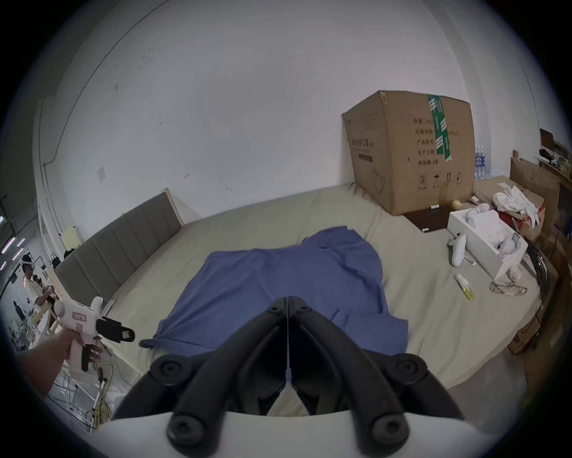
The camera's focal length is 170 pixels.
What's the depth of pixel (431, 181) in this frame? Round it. 51 cm
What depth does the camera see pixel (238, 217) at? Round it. 109 cm
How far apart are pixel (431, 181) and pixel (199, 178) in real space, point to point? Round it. 150 cm
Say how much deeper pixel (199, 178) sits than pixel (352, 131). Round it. 35 cm
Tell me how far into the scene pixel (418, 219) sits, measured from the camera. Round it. 53 cm
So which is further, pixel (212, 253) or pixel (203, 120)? pixel (203, 120)
